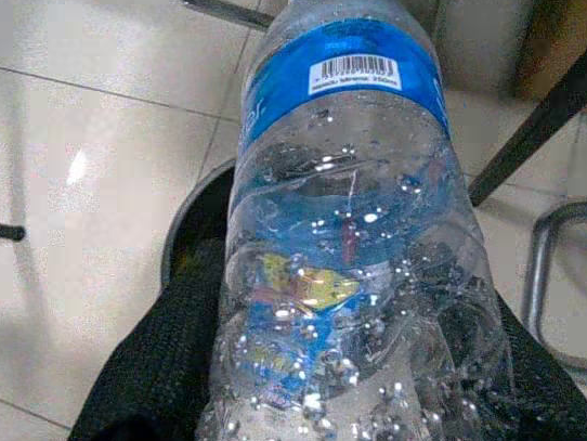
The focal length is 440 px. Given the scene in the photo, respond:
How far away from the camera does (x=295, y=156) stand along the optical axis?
7.9 centimetres

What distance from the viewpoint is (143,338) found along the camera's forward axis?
0.064 meters

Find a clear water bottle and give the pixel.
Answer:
(349,242)

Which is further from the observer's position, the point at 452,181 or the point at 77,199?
the point at 77,199

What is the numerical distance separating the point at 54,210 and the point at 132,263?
0.607 ft

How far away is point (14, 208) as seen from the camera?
2.590ft

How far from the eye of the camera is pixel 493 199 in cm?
66.7

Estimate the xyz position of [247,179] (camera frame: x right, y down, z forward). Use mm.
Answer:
(-9, -8, 85)

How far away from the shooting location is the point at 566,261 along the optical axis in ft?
2.116

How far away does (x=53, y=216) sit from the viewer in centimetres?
77.5

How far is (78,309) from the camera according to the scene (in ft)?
2.411

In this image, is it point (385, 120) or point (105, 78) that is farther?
point (105, 78)

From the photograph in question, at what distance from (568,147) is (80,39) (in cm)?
88.5

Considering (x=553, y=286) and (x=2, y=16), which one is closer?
(x=553, y=286)

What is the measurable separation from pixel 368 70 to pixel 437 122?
17 millimetres

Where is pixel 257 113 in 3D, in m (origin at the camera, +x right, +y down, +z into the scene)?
(-0.008, -0.023, 0.093)

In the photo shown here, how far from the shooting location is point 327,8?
10.3 cm

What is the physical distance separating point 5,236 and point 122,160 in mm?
236
